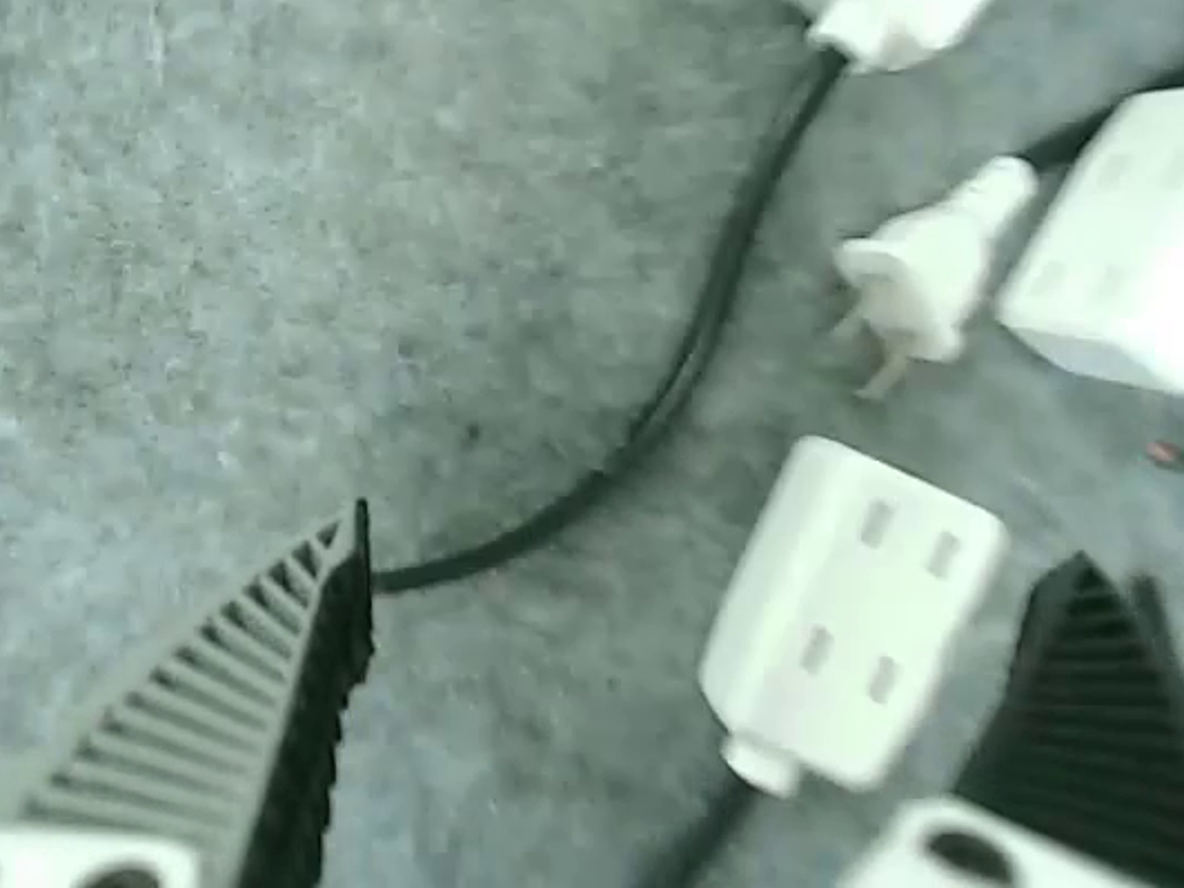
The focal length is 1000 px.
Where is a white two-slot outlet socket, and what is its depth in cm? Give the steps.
Position in the image: (851, 610)
Endpoints: (763, 790), (910, 476)
Size in the image = sqrt((910 - 763)^2 + (790 - 476)^2) = 347 px
Actual size: about 5.6 cm
Distance from the camera = focal length * actual size / size in the image = 1000 * 5.6 / 347 = 16.1 cm
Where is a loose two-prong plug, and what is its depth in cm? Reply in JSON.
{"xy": [924, 277], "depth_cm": 16.7}
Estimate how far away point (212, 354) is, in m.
0.164
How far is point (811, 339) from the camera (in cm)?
17.9
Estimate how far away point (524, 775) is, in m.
0.170
